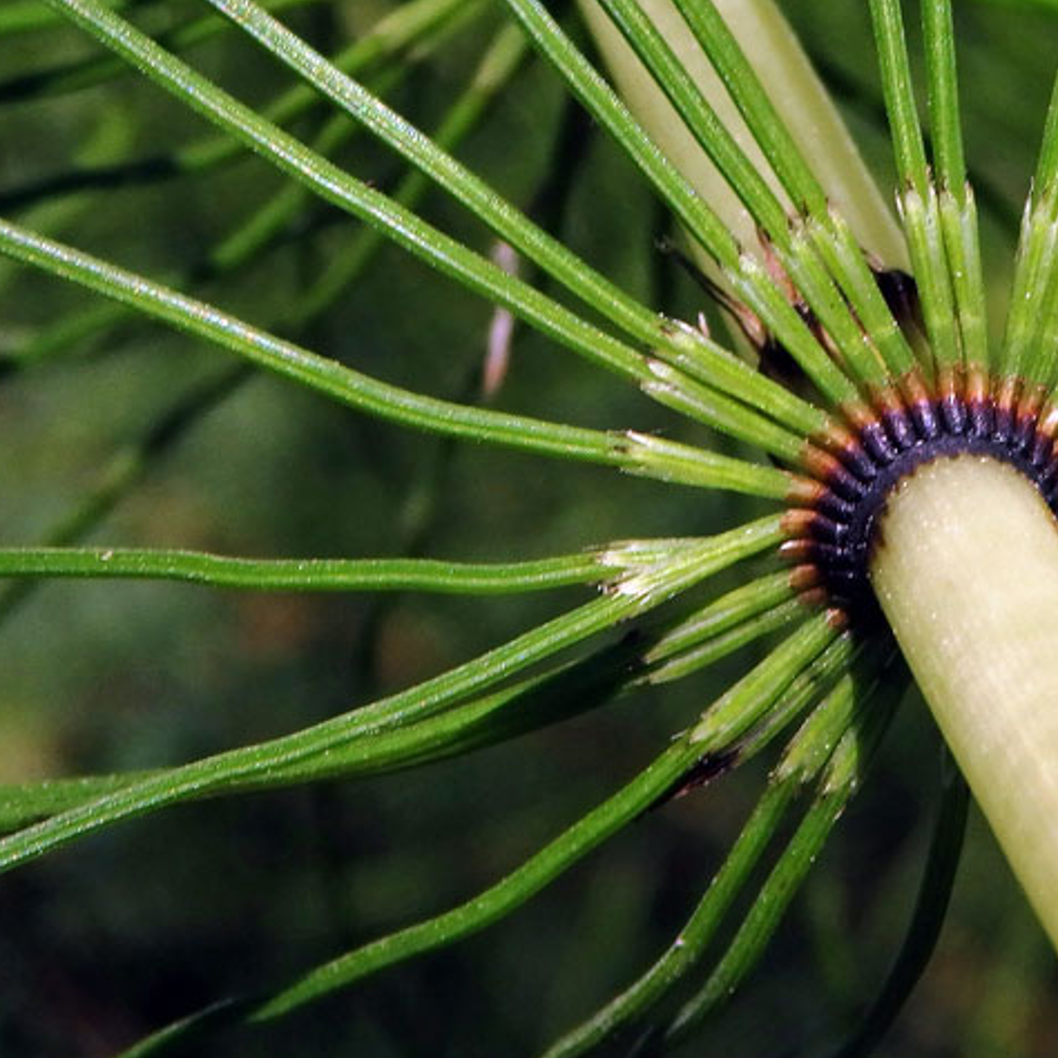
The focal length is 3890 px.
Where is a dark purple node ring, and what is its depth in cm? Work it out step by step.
Position in the image: (900, 454)
Edge pixels: (782, 550), (1043, 400)
Apparent size = √((1043 − 782)² + (550 − 400)²) = 301 px
True size ≈ 1.4 cm
Distance from the camera = focal length × true size ÷ apparent size = 3890 × 1.4 ÷ 301 = 18.1 cm
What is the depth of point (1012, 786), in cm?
16.9
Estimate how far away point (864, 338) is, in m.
0.182
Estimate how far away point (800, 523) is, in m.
0.181
